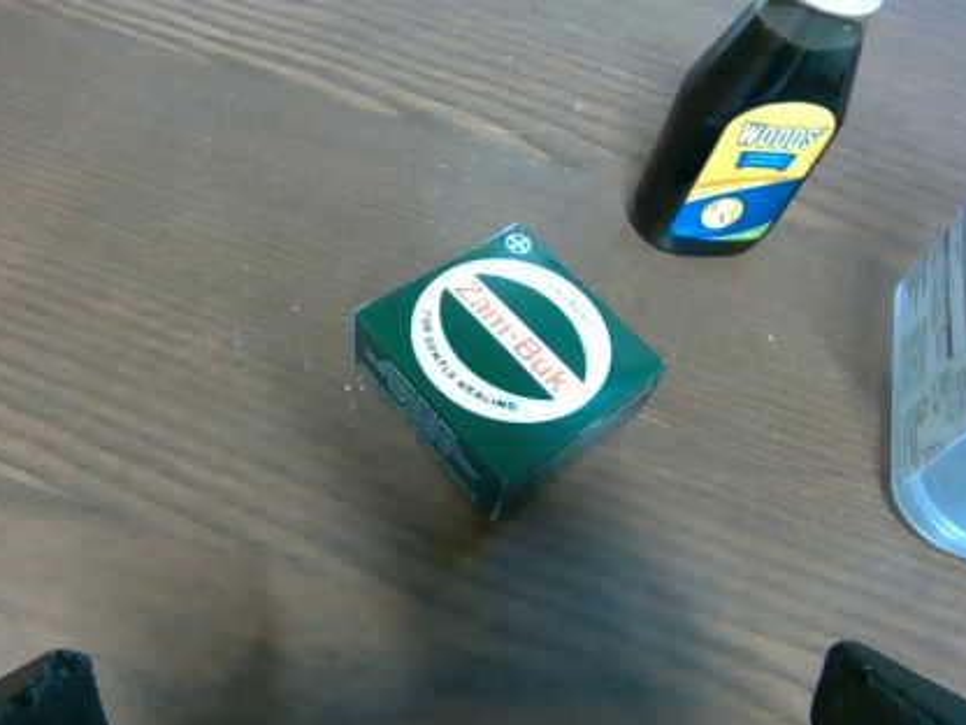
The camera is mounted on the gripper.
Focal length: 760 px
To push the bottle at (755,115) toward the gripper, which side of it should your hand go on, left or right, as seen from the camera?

Right.

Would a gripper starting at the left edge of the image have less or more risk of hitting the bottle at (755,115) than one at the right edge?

Less.

